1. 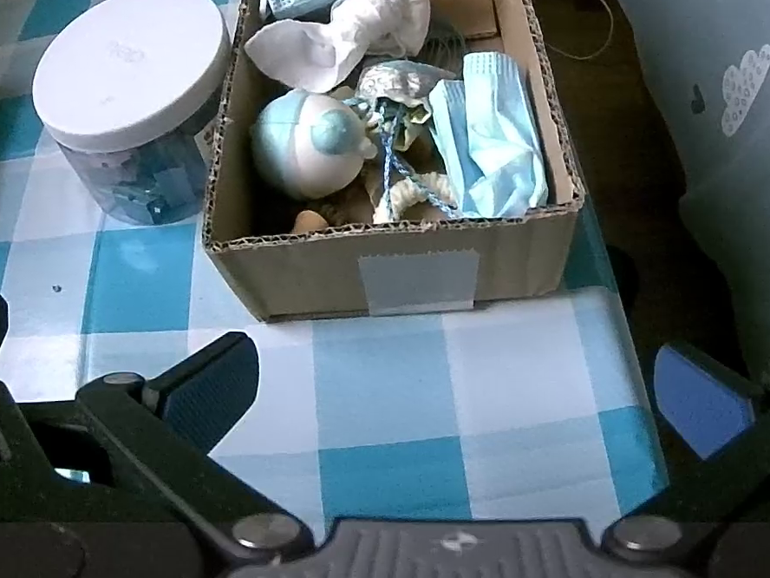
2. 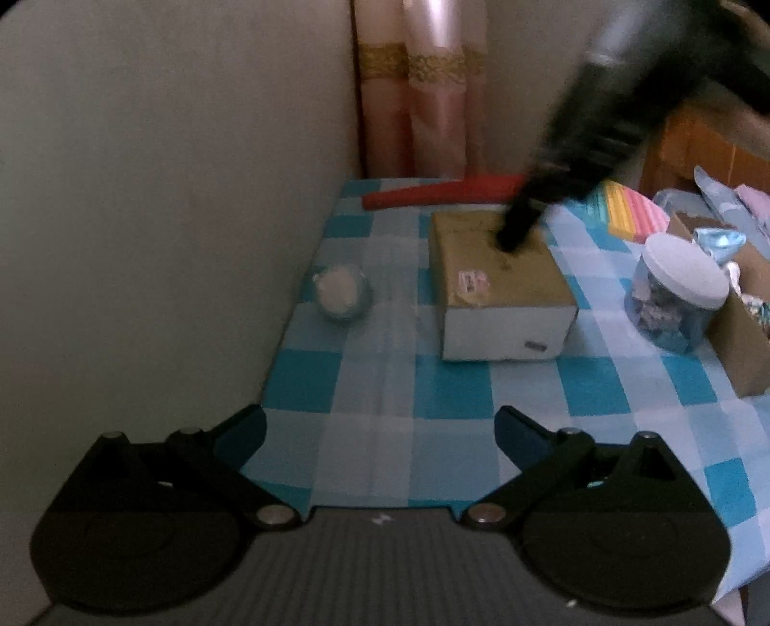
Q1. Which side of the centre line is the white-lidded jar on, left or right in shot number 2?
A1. right

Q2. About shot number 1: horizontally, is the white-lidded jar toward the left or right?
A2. left

